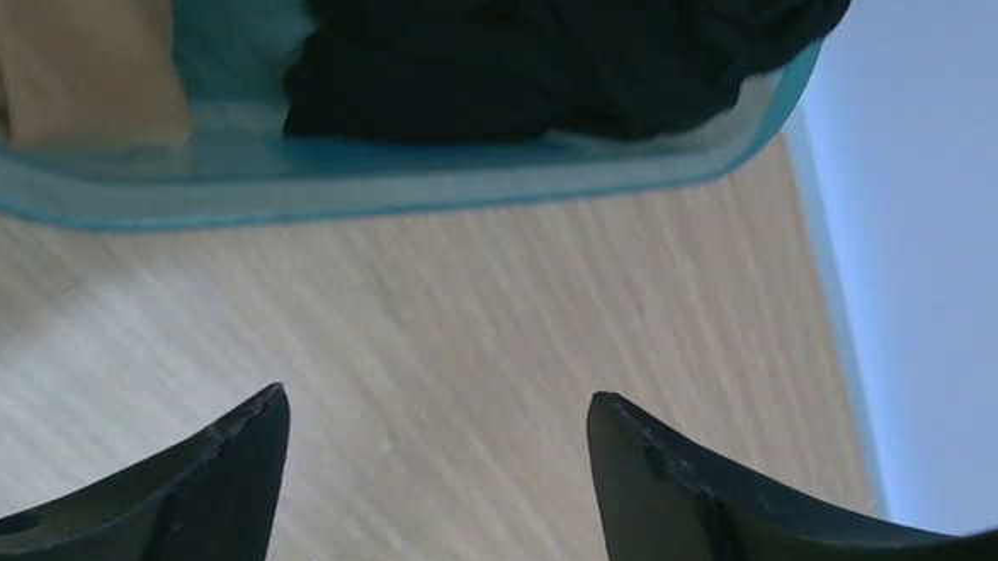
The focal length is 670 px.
Give me the side offset to the teal bin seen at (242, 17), measured from the fingertips.
[1] 7.9 centimeters left [2] 7.9 centimeters right
-> [1]
What's the forward offset of the teal bin from the fingertips along the tool axis?
[1] 17.7 centimeters [2] 9.4 centimeters
-> [1]
